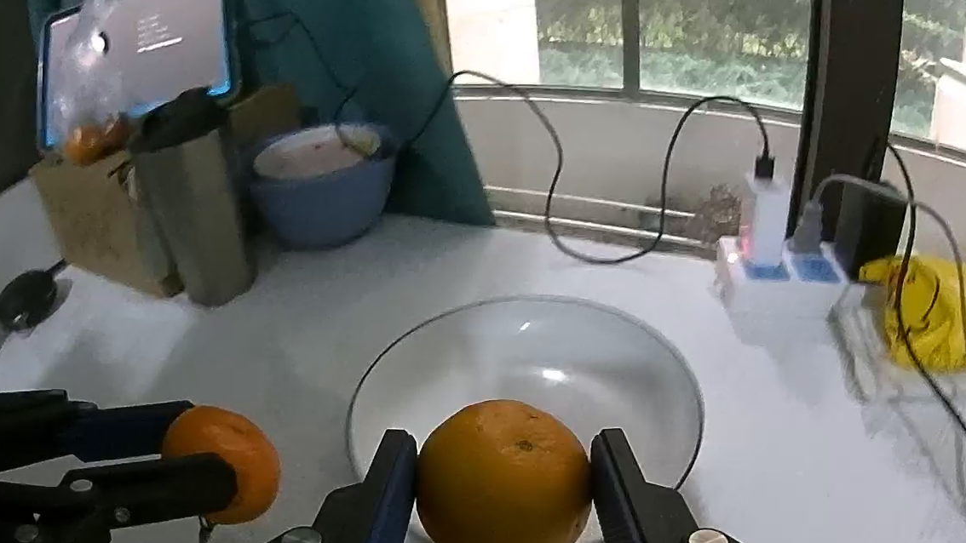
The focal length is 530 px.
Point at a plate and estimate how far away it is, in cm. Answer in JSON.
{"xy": [587, 364], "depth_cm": 30.0}
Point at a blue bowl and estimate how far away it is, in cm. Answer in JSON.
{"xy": [331, 207], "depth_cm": 41.9}
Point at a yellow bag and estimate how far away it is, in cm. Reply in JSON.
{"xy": [937, 311], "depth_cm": 22.9}
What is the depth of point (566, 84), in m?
1.86
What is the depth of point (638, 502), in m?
0.09
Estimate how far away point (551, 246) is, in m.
0.44
